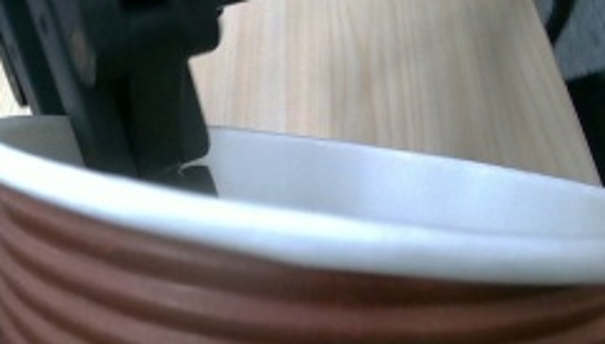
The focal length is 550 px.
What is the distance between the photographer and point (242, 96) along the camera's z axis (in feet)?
0.89

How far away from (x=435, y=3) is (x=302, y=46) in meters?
0.06

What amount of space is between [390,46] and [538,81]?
0.215ft

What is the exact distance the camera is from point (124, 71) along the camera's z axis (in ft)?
0.24

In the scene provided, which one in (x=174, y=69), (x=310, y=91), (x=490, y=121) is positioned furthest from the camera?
(x=310, y=91)

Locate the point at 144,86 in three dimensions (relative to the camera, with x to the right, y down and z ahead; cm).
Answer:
(-2.3, -1.2, 7.7)

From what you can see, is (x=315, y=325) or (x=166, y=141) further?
(x=166, y=141)

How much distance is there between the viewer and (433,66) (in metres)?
0.24

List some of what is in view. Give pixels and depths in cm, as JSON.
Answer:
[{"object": "brown ribbed paper cup", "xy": [294, 322], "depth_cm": 4.4}]

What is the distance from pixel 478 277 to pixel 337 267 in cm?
1.2

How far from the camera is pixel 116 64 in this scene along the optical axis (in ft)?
0.23

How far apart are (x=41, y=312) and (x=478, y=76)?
0.698 ft

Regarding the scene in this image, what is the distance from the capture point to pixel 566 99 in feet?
0.71

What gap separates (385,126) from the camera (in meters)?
0.23

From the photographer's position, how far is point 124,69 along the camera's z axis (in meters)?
0.07

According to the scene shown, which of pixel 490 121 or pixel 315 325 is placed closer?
pixel 315 325

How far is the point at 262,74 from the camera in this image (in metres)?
0.28

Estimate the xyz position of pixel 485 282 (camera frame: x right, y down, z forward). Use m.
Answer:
(0.015, 0.009, 0.047)
